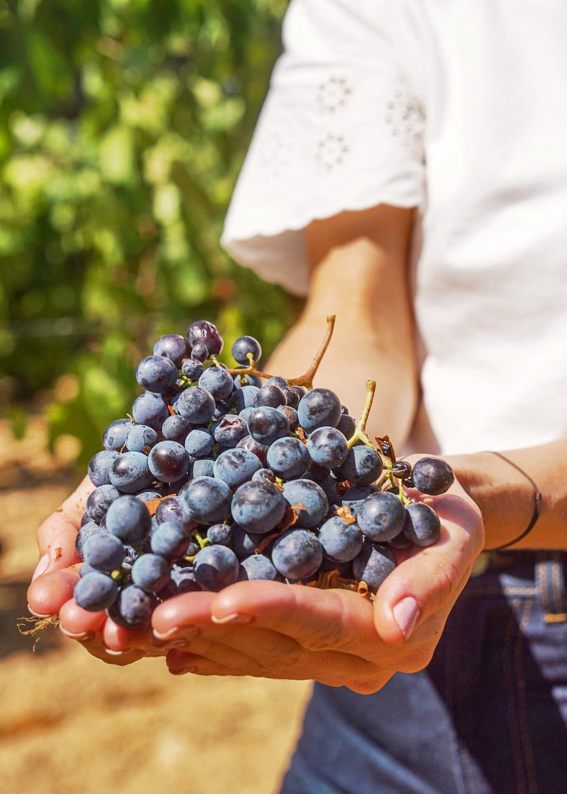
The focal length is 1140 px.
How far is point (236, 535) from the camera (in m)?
0.458
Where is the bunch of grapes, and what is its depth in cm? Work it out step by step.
Position in the image: (243, 484)
Edge pixels: (91, 494), (449, 474)
Size in the image = sqrt((449 - 91)^2 + (494 - 474)^2) = 359 px
True size ≈ 14.5 cm
Depth = focal length * true size / size in the image = 1140 * 14.5 / 359 = 46.0 cm
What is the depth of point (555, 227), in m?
0.599
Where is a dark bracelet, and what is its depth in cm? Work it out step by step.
Position in the image: (535, 504)
Edge pixels: (519, 466), (521, 539)
Size in the image = sqrt((521 - 519)^2 + (539 - 466)^2) = 73 px
True size ≈ 3.5 cm
Depth = focal length * true size / size in the image = 1140 * 3.5 / 73 = 54.7 cm
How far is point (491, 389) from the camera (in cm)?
64.6
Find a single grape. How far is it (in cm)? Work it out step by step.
Position in the image: (258, 506)
Edge pixels: (233, 518), (282, 495)
Size in the image = sqrt((282 - 233)^2 + (518 - 495)^2) = 54 px
True size ≈ 2.1 cm
Depth = focal length * true size / size in the image = 1140 * 2.1 / 54 = 44.3 cm
